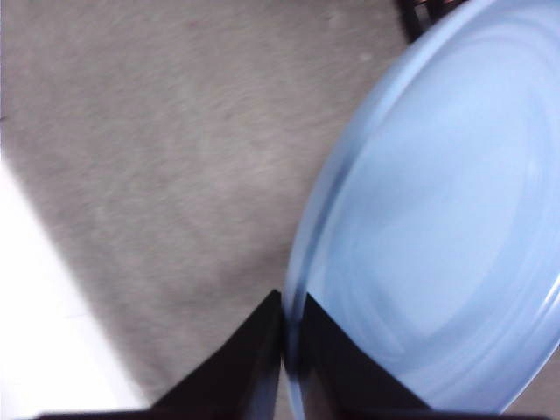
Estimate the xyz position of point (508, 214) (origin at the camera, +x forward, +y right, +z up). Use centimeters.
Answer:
(17.3, 9.7, -0.3)

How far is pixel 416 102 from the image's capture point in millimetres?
130

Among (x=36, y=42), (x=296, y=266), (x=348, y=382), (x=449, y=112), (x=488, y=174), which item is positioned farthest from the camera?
(x=36, y=42)

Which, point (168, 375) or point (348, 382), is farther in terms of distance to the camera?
point (168, 375)

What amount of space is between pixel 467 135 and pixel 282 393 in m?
0.246

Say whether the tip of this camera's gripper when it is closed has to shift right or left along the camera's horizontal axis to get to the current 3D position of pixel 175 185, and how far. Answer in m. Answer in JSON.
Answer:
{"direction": "left", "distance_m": 0.079}

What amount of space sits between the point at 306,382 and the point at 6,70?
26.0cm

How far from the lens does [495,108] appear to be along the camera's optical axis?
14.6 centimetres

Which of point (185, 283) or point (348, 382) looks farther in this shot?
point (185, 283)

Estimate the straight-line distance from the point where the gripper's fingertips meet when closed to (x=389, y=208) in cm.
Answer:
5.2

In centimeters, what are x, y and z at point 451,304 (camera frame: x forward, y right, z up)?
(17.4, 7.2, -4.2)

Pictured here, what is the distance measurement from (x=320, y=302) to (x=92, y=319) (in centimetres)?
19.0

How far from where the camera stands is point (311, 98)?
311 millimetres

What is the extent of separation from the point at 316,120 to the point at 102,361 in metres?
0.231

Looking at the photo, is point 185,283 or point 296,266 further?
point 185,283

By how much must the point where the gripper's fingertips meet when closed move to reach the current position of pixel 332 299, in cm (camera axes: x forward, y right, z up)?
(2.0, 1.5, -0.3)

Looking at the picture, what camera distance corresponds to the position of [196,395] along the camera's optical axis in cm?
7.0

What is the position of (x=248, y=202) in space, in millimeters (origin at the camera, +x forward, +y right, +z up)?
(296, -29, 5)

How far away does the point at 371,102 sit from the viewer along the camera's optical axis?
11.3 cm

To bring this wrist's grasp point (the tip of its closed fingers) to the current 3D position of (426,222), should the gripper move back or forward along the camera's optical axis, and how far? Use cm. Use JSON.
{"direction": "forward", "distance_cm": 3.2}

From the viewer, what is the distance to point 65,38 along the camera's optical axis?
251 millimetres

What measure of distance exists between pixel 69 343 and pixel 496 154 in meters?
0.268

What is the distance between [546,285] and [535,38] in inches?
4.74

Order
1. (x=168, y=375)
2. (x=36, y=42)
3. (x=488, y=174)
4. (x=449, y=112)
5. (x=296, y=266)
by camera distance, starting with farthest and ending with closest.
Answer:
(x=168, y=375) > (x=36, y=42) > (x=488, y=174) > (x=449, y=112) > (x=296, y=266)

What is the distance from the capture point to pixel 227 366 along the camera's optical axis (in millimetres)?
79

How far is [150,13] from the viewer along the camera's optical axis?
0.268 m

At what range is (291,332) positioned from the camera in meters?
0.111
